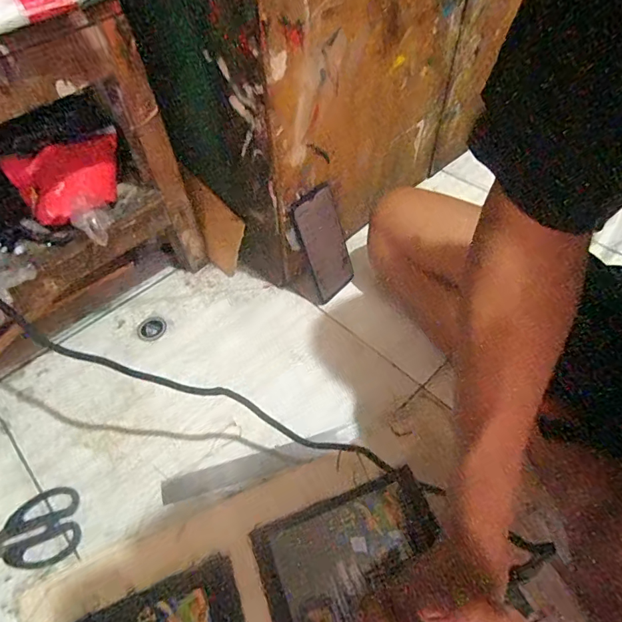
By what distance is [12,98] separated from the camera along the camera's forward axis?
0.397 meters

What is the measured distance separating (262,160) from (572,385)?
1.310 feet

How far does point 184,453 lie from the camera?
1.630ft

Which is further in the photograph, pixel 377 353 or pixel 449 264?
pixel 377 353

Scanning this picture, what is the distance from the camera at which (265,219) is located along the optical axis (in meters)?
0.572

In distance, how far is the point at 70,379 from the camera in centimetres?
56.1

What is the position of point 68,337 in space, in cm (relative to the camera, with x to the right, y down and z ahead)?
(-32.8, 3.6, 59.8)

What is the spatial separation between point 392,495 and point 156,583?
0.759ft

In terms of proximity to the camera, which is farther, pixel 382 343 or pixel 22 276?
pixel 382 343

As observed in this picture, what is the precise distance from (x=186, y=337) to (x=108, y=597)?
0.987 ft

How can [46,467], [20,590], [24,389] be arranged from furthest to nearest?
[24,389]
[46,467]
[20,590]

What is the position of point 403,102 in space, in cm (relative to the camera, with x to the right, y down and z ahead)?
(13.0, -29.4, 62.3)

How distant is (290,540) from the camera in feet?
1.386

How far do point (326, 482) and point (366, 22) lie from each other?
0.491m

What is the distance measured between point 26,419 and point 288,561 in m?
0.357

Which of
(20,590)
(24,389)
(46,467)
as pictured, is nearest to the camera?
(20,590)

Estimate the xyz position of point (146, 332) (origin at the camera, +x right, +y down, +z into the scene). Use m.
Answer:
(-0.225, 0.030, 0.603)

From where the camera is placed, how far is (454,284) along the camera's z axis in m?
0.501

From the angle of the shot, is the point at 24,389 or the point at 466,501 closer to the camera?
the point at 466,501

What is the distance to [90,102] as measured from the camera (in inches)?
17.75

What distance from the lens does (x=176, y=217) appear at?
0.581 metres

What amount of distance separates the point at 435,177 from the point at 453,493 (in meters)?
0.560

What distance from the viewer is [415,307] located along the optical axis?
0.510 meters
